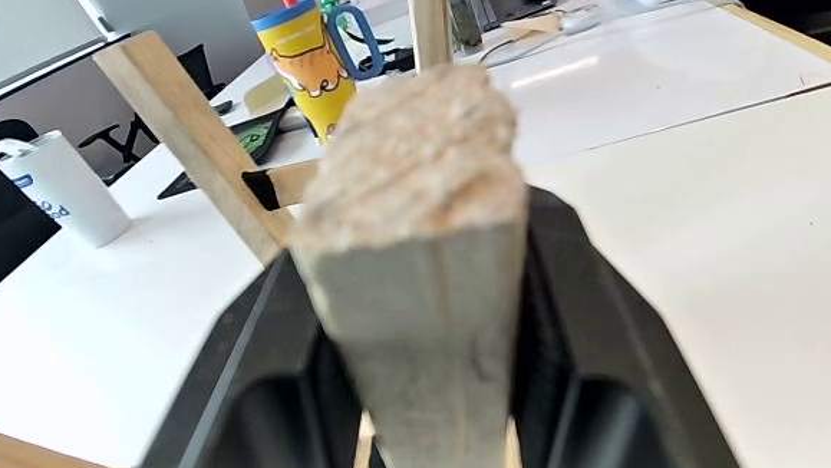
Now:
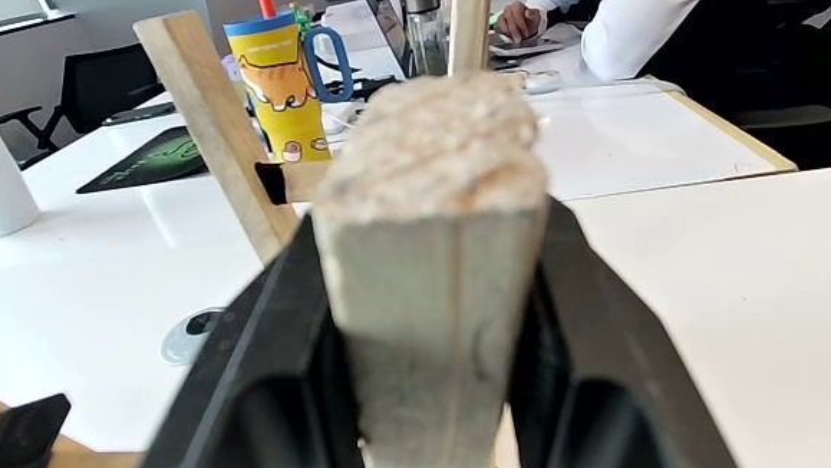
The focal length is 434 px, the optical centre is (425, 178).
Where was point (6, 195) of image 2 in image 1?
[96, 210]
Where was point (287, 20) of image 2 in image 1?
[309, 5]
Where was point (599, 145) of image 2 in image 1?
[646, 78]
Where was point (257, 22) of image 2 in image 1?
[281, 12]
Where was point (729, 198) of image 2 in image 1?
[796, 116]
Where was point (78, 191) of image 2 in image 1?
[159, 197]
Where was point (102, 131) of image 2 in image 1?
hidden
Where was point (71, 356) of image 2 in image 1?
[170, 343]
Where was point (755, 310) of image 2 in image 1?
[826, 235]
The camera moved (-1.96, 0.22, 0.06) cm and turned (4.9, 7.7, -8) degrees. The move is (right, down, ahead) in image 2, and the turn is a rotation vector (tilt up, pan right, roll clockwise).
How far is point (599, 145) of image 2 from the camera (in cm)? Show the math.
Same point in image 1: (646, 78)
Lens distortion: small
With the camera's turn undone = (646, 78) rotated by (-4.9, -7.7, 8) degrees = (583, 146)
Parallax in x = 583 - 599 = -16 px
Pixels from centre = 583 - 425 = 158 px
Depth = (focal length * move right - pixels from centre * move ahead) / parallax = (434 * (-1.96) - 158 * 0.06) / (-16) = (-850.64 - 9.48) / (-16) = -860.12 / (-16) = 53.8 cm
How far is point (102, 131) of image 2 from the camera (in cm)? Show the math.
Same point in image 1: hidden, so can't triangulate
Depth ~ 101.1 cm
